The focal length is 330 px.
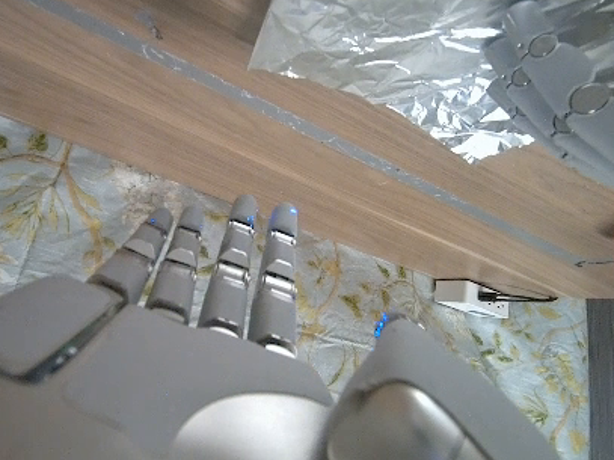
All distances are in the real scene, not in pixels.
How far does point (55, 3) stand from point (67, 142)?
26.1cm

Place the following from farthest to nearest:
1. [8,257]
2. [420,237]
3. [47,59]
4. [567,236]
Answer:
1. [420,237]
2. [567,236]
3. [8,257]
4. [47,59]

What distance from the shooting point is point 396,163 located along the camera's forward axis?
369mm

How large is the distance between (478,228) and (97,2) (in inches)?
19.02

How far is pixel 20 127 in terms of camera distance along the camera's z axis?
40.3 cm

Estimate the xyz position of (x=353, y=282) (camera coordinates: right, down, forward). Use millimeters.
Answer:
(81, 92, 645)

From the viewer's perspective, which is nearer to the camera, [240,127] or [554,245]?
[240,127]

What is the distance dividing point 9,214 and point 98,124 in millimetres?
166

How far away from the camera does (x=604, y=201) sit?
15.14 inches

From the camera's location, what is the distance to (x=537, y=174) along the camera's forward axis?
0.354m

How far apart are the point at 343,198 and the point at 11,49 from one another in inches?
15.38

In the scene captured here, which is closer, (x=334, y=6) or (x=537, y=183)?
(x=334, y=6)

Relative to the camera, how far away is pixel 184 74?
0.921ft

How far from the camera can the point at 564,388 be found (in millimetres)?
812

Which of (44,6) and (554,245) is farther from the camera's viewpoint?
(554,245)

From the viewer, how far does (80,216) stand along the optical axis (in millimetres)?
418

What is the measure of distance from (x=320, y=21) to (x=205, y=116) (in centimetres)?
17.0

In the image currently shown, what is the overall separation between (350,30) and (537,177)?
0.809 feet

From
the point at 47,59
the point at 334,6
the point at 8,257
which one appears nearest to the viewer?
the point at 334,6

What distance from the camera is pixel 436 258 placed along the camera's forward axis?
656mm

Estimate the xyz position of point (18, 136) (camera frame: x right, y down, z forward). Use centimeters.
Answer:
(-39.1, -11.9, 40.1)

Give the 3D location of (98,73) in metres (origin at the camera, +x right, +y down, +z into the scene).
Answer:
(-0.195, -0.136, 0.291)

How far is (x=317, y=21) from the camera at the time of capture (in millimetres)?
204
